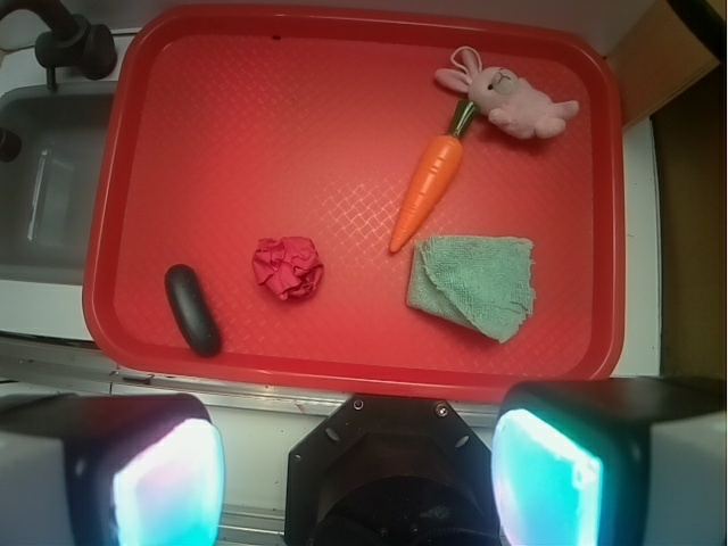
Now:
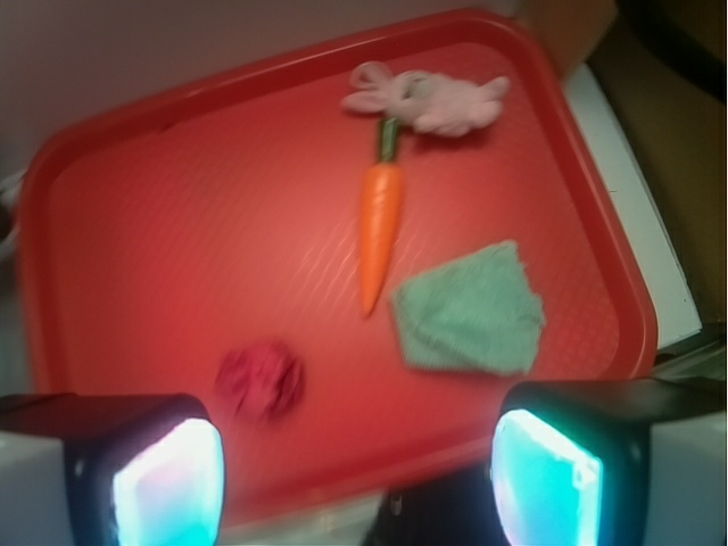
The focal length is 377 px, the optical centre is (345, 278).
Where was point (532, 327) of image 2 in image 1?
[520, 312]
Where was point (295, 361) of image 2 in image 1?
[319, 266]
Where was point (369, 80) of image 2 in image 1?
[462, 62]
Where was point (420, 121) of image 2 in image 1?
[493, 112]
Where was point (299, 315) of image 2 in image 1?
[334, 234]
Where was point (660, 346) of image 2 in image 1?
[615, 374]
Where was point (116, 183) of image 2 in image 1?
[219, 68]
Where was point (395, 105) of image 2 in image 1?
[477, 91]
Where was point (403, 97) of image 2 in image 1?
[487, 87]
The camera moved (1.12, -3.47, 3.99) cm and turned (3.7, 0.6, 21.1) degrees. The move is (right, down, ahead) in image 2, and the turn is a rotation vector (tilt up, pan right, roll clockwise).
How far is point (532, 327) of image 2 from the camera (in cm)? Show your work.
Match in image 1: (520, 312)
Lens distortion: small
Without the rotation = (520, 312) rotated by (-3.7, -0.6, -21.1) degrees = (521, 271)
Parallax in y = 271 - 327 = -56 px
Pixels from centre = 271 - 278 = -7 px
Depth = (focal length * move down - pixels from centre * move ahead) / parallax = (377 * (-3.47) - (-7) * 3.99) / (-56) = (-1308.19 - (-27.93)) / (-56) = -1280.26 / (-56) = 22.9 cm
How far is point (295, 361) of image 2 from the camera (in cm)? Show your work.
Match in image 1: (319, 266)
Lens distortion: small
Without the rotation = (319, 266) rotated by (-3.7, -0.6, -21.1) degrees = (317, 301)
Parallax in y = 301 - 361 = -60 px
Pixels from centre = 301 - 278 = 23 px
Depth = (focal length * move down - pixels from centre * move ahead) / parallax = (377 * (-3.47) - 23 * 3.99) / (-60) = (-1308.19 - 91.77) / (-60) = -1399.96 / (-60) = 23.3 cm
